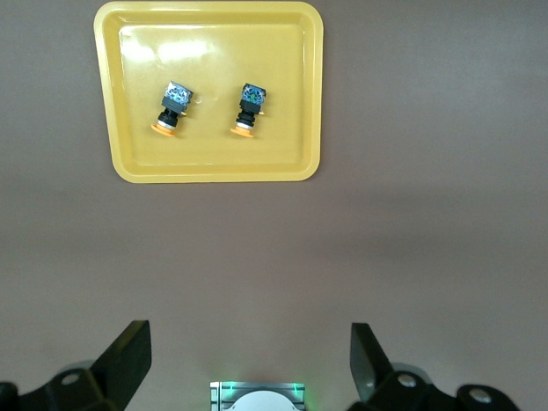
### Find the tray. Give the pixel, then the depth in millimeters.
(126, 161), 554 mm

